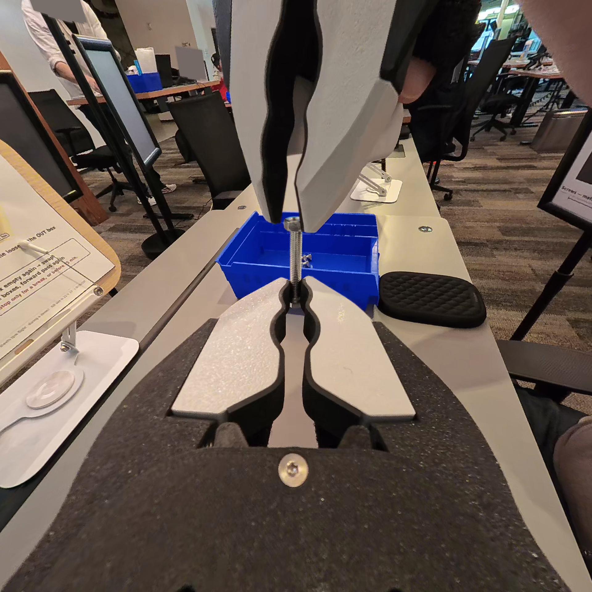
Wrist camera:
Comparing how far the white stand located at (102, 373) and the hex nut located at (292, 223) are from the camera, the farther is the white stand.
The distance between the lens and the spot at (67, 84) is one hundred ninety-six centimetres.
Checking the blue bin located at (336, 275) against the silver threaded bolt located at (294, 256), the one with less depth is the silver threaded bolt.
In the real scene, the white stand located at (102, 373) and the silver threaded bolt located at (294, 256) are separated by forty-five centimetres, point to point.
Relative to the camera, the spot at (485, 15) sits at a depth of four hundred seventy-one centimetres.
